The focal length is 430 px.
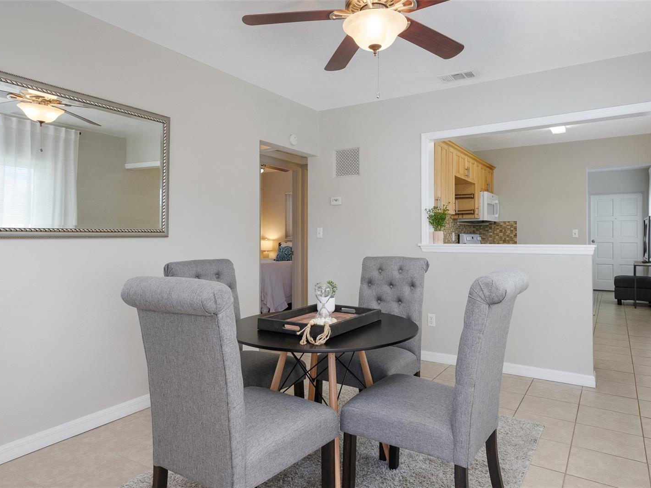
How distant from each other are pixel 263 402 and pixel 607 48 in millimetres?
3315

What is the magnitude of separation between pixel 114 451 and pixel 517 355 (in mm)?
3034

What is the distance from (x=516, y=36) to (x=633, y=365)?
3002mm

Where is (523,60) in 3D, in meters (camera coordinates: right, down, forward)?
(1.51, -1.40, 3.25)

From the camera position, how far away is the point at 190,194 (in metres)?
3.27

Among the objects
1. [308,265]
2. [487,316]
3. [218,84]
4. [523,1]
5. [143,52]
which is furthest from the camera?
[308,265]

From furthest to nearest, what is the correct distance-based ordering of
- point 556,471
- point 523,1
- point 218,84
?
point 218,84 → point 523,1 → point 556,471

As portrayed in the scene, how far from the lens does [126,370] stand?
2.89m

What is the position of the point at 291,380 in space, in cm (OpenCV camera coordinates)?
(-18, 75, 238)

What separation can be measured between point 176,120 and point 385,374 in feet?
7.54

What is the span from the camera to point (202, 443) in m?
1.39

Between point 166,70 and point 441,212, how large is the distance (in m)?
2.54

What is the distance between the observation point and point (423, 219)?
4007mm

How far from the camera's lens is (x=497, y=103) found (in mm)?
3653

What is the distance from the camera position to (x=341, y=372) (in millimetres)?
2487

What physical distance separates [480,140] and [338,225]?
2869 mm

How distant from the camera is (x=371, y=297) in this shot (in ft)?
8.99

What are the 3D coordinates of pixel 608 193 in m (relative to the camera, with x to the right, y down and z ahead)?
(5.59, -1.01, 8.33)

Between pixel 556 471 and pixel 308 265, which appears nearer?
pixel 556 471

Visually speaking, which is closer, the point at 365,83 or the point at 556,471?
the point at 556,471

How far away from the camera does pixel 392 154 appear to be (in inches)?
164

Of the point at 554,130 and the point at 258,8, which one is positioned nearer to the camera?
the point at 258,8

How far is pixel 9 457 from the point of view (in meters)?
2.30
